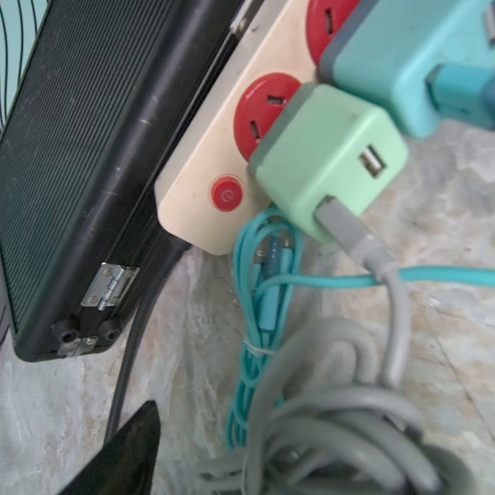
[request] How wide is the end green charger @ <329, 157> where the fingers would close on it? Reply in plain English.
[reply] A grasp on the end green charger @ <329, 157> requires a jaw opening of about 44mm.
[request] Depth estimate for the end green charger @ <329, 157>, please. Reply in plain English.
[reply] The scene depth at the end green charger @ <329, 157> is 86mm.
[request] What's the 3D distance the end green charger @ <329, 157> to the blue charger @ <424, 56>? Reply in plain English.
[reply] The blue charger @ <424, 56> lies at a distance from the end green charger @ <329, 157> of about 34mm.
